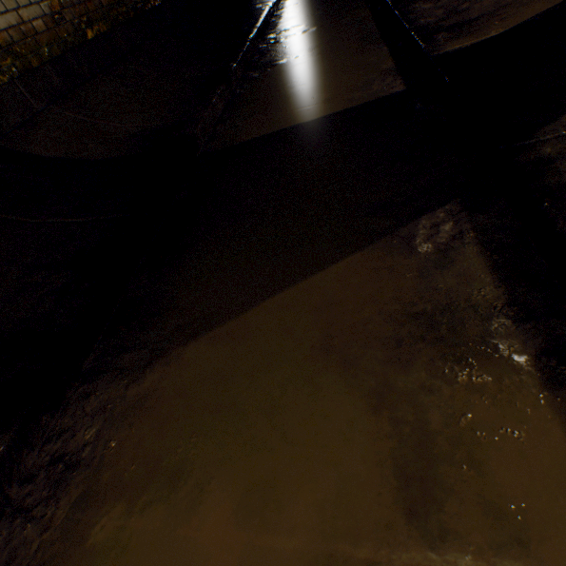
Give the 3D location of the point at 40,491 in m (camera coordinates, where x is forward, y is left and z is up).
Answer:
(0.93, 0.73, -0.63)

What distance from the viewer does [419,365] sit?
2.87ft

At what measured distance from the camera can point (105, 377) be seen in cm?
114

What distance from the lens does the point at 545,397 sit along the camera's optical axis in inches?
29.6

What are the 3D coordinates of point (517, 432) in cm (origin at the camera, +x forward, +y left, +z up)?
(72, -55, -35)

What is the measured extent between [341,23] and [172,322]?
4.37 m

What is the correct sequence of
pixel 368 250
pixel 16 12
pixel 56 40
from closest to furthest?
pixel 368 250, pixel 16 12, pixel 56 40

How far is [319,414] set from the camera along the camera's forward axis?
2.82ft

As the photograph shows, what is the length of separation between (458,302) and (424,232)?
341mm

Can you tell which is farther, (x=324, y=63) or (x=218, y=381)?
(x=324, y=63)

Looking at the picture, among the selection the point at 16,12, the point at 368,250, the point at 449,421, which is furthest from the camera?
the point at 16,12

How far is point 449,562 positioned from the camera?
62 cm

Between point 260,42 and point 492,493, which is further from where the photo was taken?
point 260,42

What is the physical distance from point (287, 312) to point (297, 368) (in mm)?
221

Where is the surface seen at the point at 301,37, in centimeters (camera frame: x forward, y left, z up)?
(380, -23, 311)

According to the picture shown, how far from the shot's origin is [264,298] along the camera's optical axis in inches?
46.6

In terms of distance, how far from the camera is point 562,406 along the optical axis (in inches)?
28.8

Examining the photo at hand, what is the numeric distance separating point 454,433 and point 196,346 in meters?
0.83

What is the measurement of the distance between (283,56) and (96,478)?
13.4 feet

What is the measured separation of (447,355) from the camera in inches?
34.4

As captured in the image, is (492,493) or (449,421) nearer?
(492,493)

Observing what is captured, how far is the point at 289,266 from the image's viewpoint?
126cm

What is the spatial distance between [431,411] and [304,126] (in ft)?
6.35
